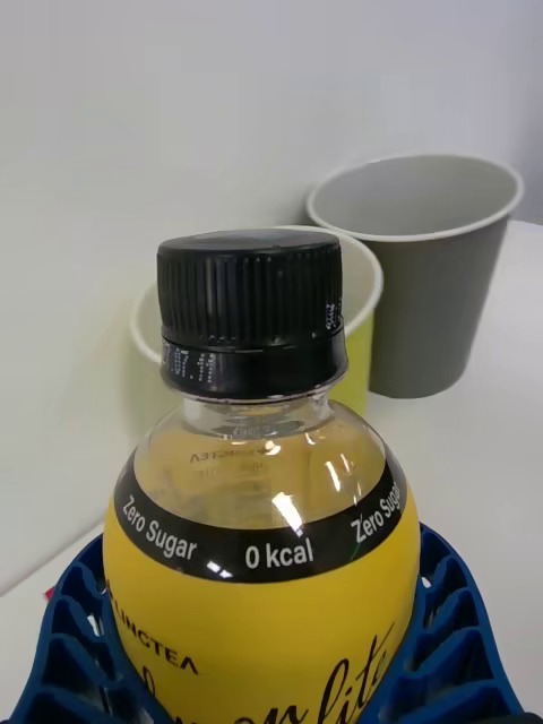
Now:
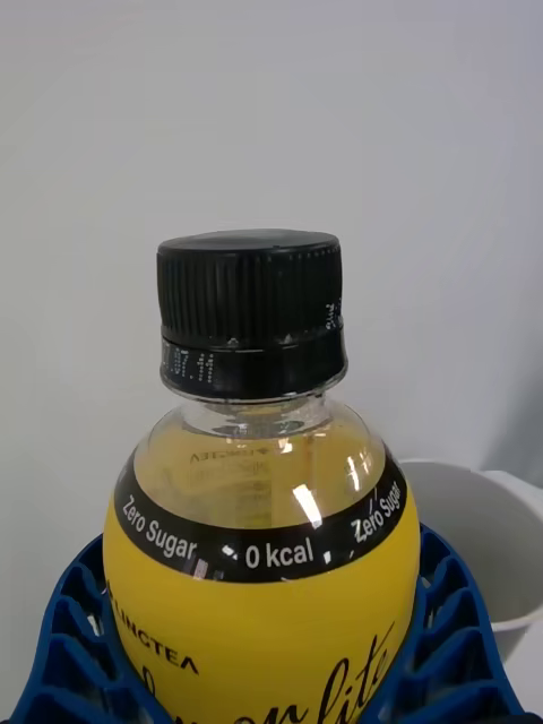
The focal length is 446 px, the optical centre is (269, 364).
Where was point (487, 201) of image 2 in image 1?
out of view
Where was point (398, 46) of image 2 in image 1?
out of view
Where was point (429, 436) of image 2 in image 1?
[411, 147]
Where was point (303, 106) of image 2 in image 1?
out of view
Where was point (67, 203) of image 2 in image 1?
out of view
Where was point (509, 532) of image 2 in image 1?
[481, 207]
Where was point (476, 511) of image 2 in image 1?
[453, 202]
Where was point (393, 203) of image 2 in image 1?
out of view
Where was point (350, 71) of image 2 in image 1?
out of view
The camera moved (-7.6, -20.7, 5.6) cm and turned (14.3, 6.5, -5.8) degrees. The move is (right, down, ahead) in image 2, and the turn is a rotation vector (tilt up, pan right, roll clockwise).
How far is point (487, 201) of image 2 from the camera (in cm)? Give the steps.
Match in image 1: out of view, so can't triangulate
Estimated depth: about 47.1 cm
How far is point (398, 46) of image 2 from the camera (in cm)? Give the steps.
Match in image 1: out of view, so can't triangulate
Estimated depth: about 33.9 cm
